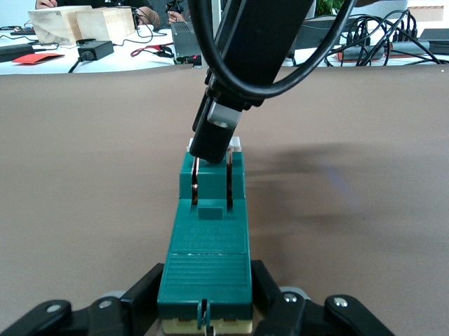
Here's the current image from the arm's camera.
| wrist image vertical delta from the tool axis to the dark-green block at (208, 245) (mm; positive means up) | +26 |
